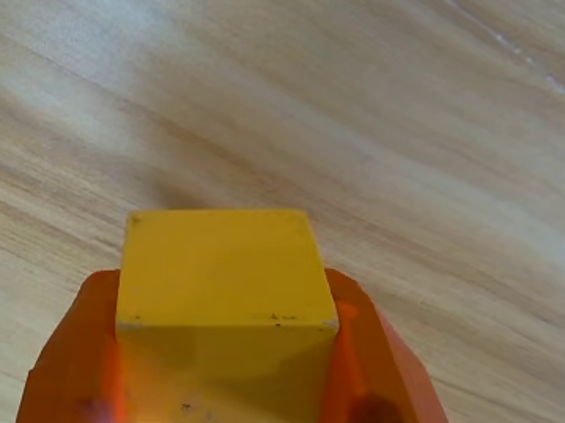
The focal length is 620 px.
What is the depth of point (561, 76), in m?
0.155
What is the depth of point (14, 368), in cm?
21.7
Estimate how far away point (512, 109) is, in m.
0.160
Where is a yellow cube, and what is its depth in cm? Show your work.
Location: (225, 318)
Edge pixels: (117, 326), (337, 326)
Size in pixels = 337 - 117 = 220 px
Actual size ≈ 4.2 cm
Depth = focal length · actual size / size in pixels = 620 · 4.2 / 220 = 11.8 cm
